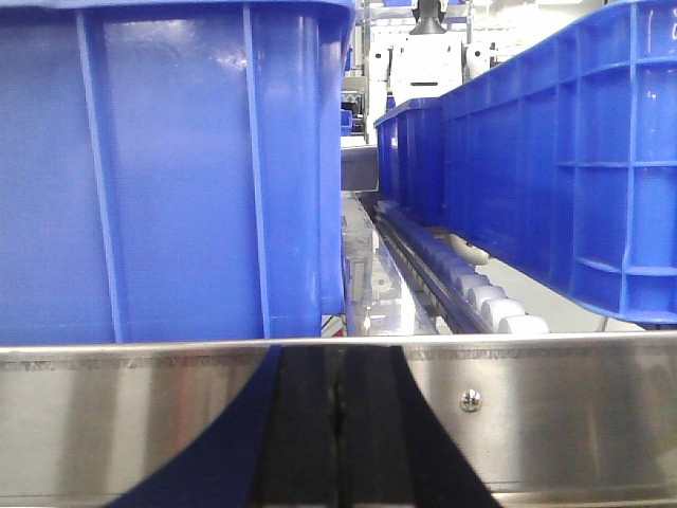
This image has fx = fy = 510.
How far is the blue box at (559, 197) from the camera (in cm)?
31.9
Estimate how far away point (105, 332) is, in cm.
24.3
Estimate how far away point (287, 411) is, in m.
0.088
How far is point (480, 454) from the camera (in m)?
0.228
